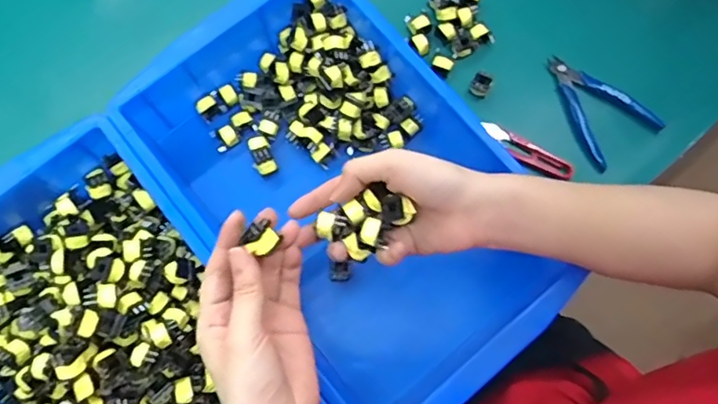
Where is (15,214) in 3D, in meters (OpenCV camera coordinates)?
(-0.299, 0.011, 0.489)

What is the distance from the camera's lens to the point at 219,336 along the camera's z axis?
0.348 m

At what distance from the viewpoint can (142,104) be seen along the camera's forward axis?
0.477 meters

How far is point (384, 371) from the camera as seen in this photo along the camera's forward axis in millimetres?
489

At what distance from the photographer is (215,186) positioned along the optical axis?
52.4 centimetres

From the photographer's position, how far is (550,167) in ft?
1.744

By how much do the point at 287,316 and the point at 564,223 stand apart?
201 millimetres

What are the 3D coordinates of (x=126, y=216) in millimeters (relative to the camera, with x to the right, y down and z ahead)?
(-204, 12, 495)

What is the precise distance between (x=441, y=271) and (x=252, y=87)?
245 mm

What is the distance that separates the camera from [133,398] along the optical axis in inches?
15.88

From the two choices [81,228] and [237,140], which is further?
[237,140]

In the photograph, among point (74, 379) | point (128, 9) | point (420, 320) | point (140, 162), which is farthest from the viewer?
point (128, 9)

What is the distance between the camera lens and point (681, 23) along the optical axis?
64.0 cm

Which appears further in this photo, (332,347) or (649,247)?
(332,347)

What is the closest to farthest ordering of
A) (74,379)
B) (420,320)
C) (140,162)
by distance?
(74,379), (140,162), (420,320)

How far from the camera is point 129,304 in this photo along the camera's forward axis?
1.403 feet

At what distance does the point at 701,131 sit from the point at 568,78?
1.258 feet

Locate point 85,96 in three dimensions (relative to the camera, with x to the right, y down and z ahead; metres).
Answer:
(-0.540, -0.207, 1.109)

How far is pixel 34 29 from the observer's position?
1.047 m

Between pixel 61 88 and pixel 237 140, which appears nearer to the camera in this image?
pixel 237 140

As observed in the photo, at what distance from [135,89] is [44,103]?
2.491 ft

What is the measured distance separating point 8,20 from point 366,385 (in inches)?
38.36

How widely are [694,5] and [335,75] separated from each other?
1.345 feet
